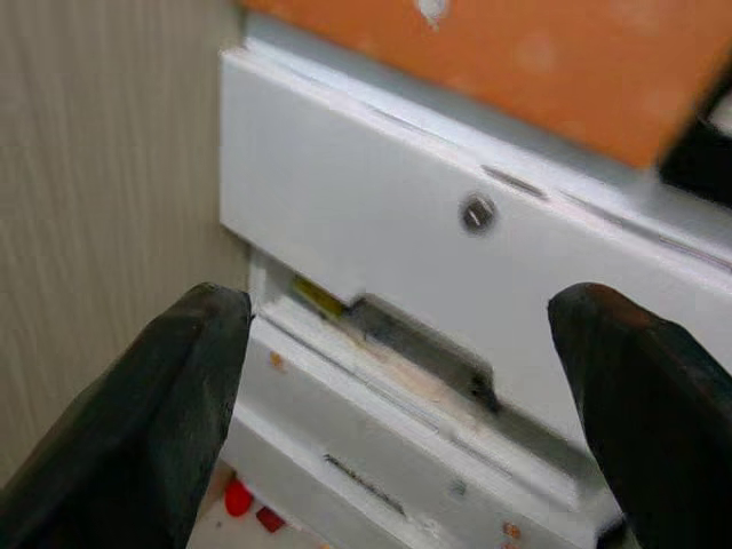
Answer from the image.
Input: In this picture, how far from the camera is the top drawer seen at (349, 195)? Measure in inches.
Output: The top drawer seen at (349, 195) is at a depth of 11.9 in.
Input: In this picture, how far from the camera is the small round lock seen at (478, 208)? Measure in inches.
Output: The small round lock seen at (478, 208) is at a depth of 10.2 in.
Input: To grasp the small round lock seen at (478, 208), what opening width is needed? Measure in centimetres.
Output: In reality, the small round lock seen at (478, 208) is 1.7 cm wide.
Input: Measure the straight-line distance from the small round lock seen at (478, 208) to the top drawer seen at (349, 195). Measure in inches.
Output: Between the small round lock seen at (478, 208) and the top drawer seen at (349, 195), the distance is 3.4 in.
